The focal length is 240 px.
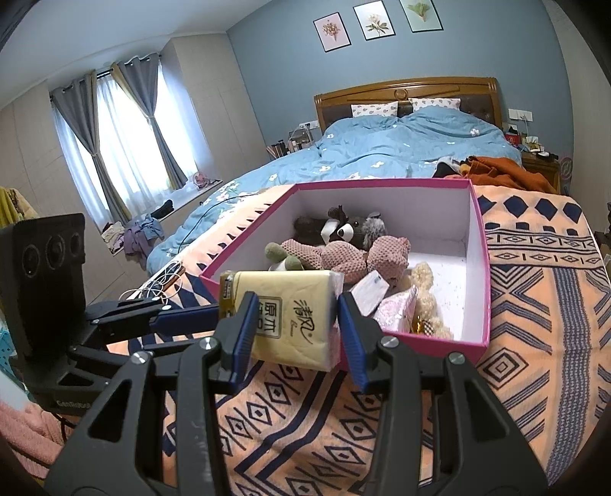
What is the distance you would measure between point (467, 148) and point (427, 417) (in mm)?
1192

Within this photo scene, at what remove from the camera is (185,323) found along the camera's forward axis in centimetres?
13.9

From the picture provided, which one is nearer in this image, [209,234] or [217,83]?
[209,234]

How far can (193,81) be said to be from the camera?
6.542 ft

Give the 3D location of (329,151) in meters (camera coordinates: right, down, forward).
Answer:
(0.219, -0.572, 1.452)

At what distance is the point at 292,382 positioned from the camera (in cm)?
22.4

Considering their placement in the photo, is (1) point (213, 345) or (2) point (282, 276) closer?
(1) point (213, 345)

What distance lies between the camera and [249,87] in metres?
2.51

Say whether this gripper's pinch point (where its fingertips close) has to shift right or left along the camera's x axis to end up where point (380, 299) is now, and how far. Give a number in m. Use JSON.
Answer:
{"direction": "right", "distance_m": 0.080}

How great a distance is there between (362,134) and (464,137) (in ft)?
2.48

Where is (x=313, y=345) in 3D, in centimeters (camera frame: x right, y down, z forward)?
(0.9, 5.3, 10.8)

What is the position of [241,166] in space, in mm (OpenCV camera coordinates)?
(-674, -881, 2734)

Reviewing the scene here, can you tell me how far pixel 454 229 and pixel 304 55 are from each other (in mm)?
2481

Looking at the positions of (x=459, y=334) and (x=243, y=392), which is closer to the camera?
(x=459, y=334)

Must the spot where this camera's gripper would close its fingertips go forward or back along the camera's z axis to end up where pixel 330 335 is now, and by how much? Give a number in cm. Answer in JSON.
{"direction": "back", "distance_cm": 2.2}

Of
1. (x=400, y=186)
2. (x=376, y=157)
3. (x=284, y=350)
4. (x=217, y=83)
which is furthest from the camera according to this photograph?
(x=217, y=83)

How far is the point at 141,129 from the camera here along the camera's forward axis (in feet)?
6.31

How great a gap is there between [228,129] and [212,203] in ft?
5.68

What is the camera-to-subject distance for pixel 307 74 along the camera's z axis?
2028 millimetres

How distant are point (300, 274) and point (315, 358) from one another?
4.4 cm

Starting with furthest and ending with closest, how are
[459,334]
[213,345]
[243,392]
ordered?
[243,392] → [459,334] → [213,345]

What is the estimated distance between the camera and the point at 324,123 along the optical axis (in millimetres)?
2189

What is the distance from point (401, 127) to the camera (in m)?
1.31

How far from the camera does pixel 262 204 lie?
2.189ft

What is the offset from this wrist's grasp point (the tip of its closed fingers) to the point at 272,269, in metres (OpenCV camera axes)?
(-0.033, 0.005, 0.186)

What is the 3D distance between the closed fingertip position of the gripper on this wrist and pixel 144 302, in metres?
0.12

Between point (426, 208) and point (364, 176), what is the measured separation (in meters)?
0.53
